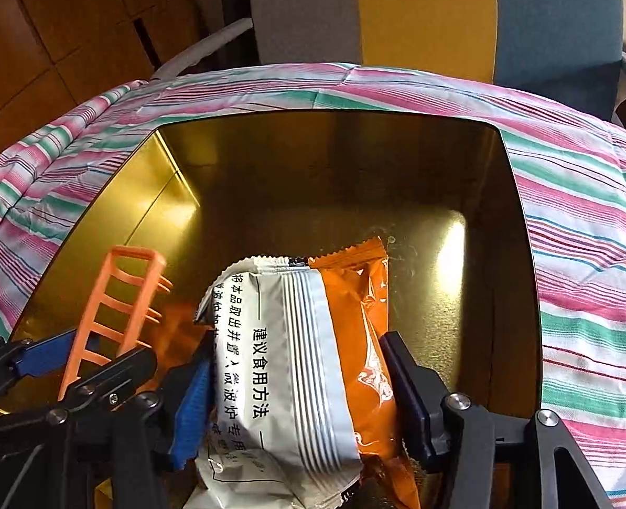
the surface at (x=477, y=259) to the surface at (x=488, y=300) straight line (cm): 3
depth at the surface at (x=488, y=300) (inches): 6
